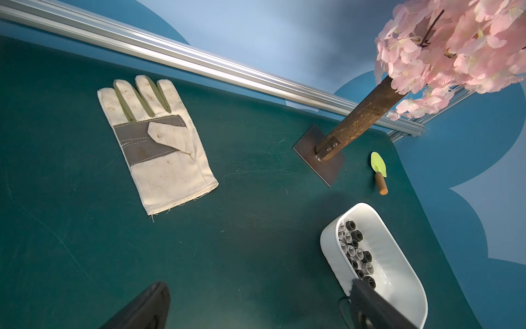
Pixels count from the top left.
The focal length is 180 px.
Q1. How far should you strafe to line up with the beige work glove at (159,148) in m?
A1. Around 0.179 m left.

Q2. How far should you strafe to line up with the box at (354,250) in m?
A2. Around 0.214 m right.

Q3. How far forward, along the gripper's axis, is the box at (354,250) from the tips of the jaws in m?
A3. Approximately 0.238 m.

Q4. What's the distance to the beige work glove at (159,148) from the camera position in m?
A4. The beige work glove at (159,148) sits about 0.329 m away.

